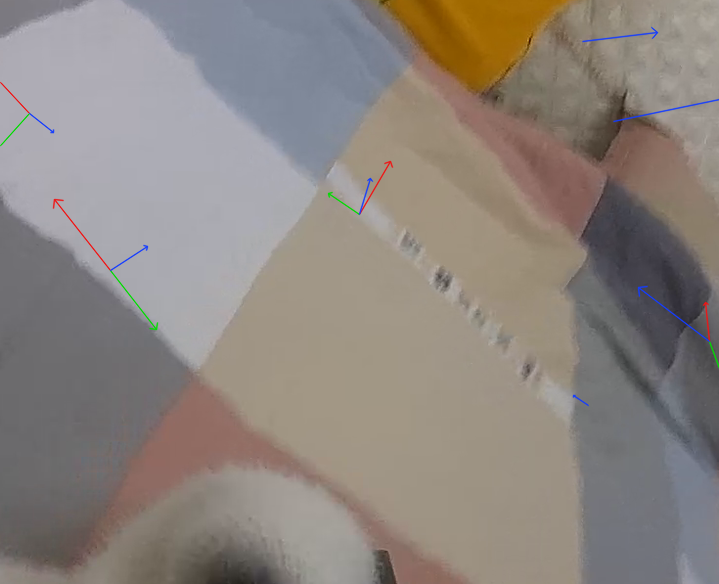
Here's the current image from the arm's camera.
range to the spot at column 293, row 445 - 282 mm
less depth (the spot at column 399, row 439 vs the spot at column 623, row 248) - the spot at column 399, row 439
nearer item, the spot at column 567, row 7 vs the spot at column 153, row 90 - the spot at column 153, row 90
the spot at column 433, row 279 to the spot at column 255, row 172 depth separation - 87 mm
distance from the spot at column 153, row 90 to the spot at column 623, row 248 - 536 mm
